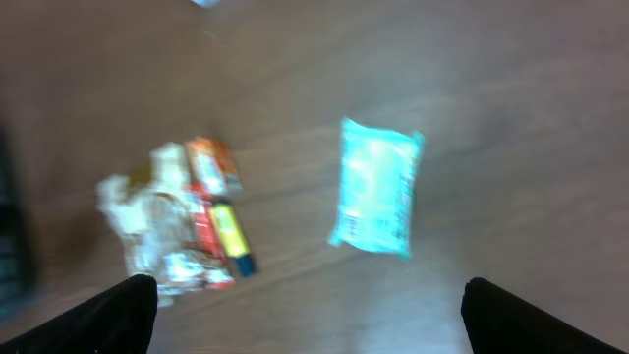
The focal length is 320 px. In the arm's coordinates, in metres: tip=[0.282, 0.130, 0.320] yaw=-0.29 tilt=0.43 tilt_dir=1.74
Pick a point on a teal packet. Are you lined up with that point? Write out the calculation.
Teal packet: at (380, 152)
Spot straight below the gripper: (359, 202)
Error right in the picture ~ 0.020 m
Error up in the picture ~ 0.048 m
Picture right, in the arm's axes = (cos(yaw), sin(yaw)) = (cos(-0.29), sin(-0.29)) = (0.958, -0.286)
Picture up, in the arm's axes = (-sin(yaw), cos(yaw)) = (0.286, 0.958)
Move = error right * picture right + error up * picture up = 0.020 * (0.958, -0.286) + 0.048 * (0.286, 0.958) = (0.033, 0.040) m
New position = tip + move = (0.282, 0.130) + (0.033, 0.040) = (0.315, 0.170) m
Distance to move = sqrt(0.033**2 + 0.040**2) = 0.052 m
Lined up (within 0.02 m)? 0.052 >= 0.02, so no
